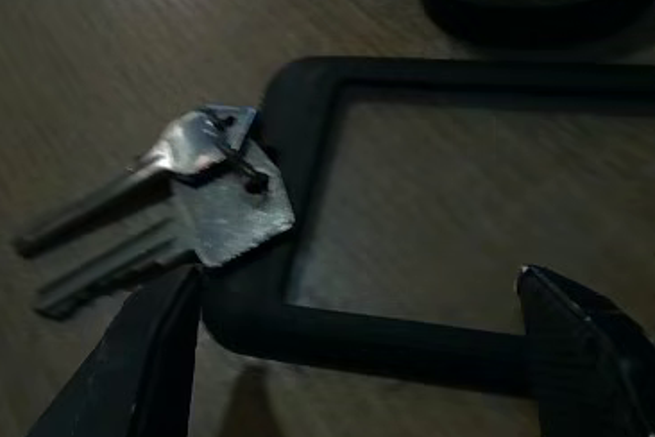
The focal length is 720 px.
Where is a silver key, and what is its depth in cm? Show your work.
Location: (208, 135)
Endpoints: (18, 253), (253, 109)
Size in the image = sqrt((253 - 18)**2 + (253 - 109)**2) = 276 px
Physical size ~ 5.5 cm
Distance = focal length * physical size / size in the image = 720 * 5.5 / 276 = 14.3 cm
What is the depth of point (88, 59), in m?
0.175
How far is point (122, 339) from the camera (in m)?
0.086
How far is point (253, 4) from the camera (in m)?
0.173
